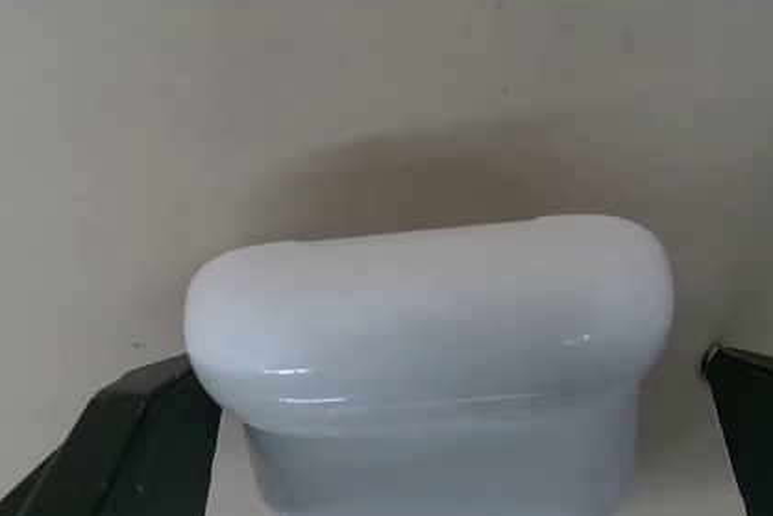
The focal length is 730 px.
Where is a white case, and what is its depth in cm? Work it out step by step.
Location: (433, 396)
Opposite edges: (234, 414), (646, 375)
Apparent size = sqrt((646 - 234)^2 + (414 - 375)^2) = 414 px
True size: about 4.5 cm
Distance from the camera = focal length * true size / apparent size = 730 * 4.5 / 414 = 7.9 cm
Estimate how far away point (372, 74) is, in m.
0.09
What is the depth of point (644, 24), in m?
0.08
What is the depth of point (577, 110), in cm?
8.7
